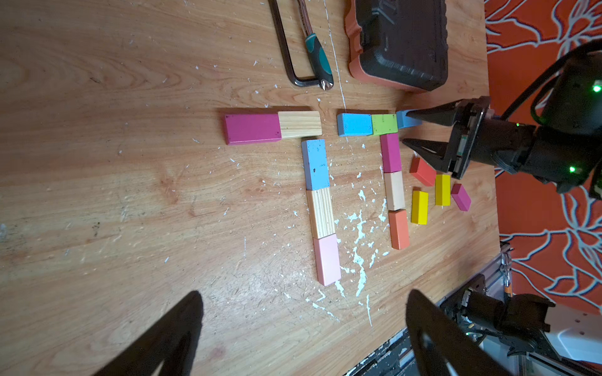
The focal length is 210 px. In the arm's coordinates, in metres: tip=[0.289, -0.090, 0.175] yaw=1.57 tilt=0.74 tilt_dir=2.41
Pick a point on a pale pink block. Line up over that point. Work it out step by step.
Pale pink block: at (327, 244)
Where the gripper would land: (229, 239)
Offset right in the image ≈ 0.123 m
Offset up in the image ≈ -0.018 m
Image right, in the arm's axes = (cos(yaw), sin(yaw)) = (cos(1.57), sin(1.57)) = (0.001, 1.000)
Image up, in the arm's axes = (-sin(yaw), cos(yaw)) = (-1.000, 0.001)
Move = offset right * image right + offset up * image up = 0.123 * (0.001, 1.000) + (-0.018) * (-1.000, 0.001) = (0.018, 0.123) m
New position = tip + move = (0.289, -0.090) + (0.018, 0.123) = (0.307, 0.033) m
Length of the move = sqrt(0.018^2 + 0.123^2) = 0.124 m
Lined up already (within 0.02 m)? 0.124 >= 0.02, so no
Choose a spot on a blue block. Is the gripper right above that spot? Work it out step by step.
Blue block: at (312, 146)
Where the gripper would land: (229, 239)
Offset right in the image ≈ 0.097 m
Offset up in the image ≈ 0.102 m
Image right, in the arm's axes = (cos(yaw), sin(yaw)) = (cos(1.57), sin(1.57)) = (0.001, 1.000)
Image up, in the arm's axes = (-sin(yaw), cos(yaw)) = (-1.000, 0.001)
Move = offset right * image right + offset up * image up = 0.097 * (0.001, 1.000) + 0.102 * (-1.000, 0.001) = (-0.102, 0.097) m
New position = tip + move = (0.289, -0.090) + (-0.102, 0.097) = (0.187, 0.007) m
Length of the move = sqrt((-0.102)^2 + 0.097^2) = 0.141 m
Lined up (within 0.02 m)? 0.141 >= 0.02, so no
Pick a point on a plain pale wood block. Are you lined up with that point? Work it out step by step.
Plain pale wood block: at (299, 123)
Where the gripper would land: (229, 239)
Offset right in the image ≈ 0.079 m
Offset up in the image ≈ 0.128 m
Image right, in the arm's axes = (cos(yaw), sin(yaw)) = (cos(1.57), sin(1.57)) = (0.001, 1.000)
Image up, in the arm's axes = (-sin(yaw), cos(yaw)) = (-1.000, 0.001)
Move = offset right * image right + offset up * image up = 0.079 * (0.001, 1.000) + 0.128 * (-1.000, 0.001) = (-0.128, 0.079) m
New position = tip + move = (0.289, -0.090) + (-0.128, 0.079) = (0.161, -0.011) m
Length of the move = sqrt((-0.128)^2 + 0.079^2) = 0.150 m
Lined up (within 0.02 m)? 0.150 >= 0.02, so no
